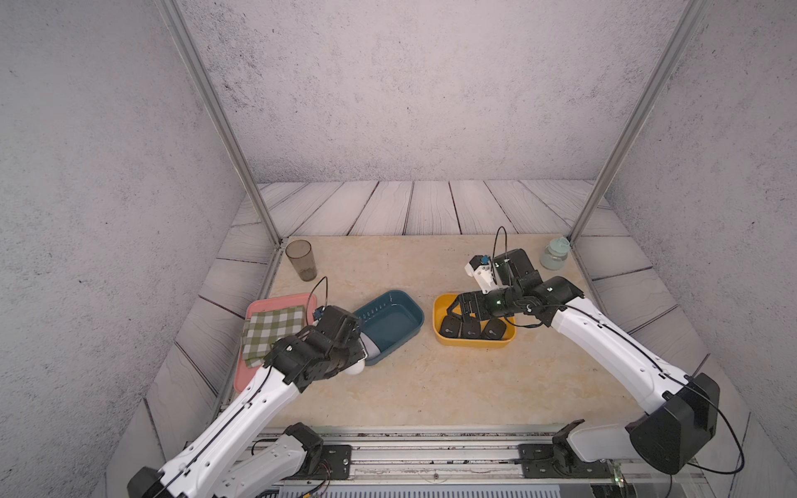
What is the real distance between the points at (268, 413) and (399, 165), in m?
0.82
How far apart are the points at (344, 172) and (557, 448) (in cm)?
96.1
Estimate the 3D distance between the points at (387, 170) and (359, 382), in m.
0.67
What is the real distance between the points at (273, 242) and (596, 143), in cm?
119.6
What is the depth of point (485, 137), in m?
0.96
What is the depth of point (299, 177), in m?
1.07
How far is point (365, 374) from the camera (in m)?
0.90
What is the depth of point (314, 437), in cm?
67.0
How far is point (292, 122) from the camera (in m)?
0.93
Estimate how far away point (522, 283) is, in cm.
59.5
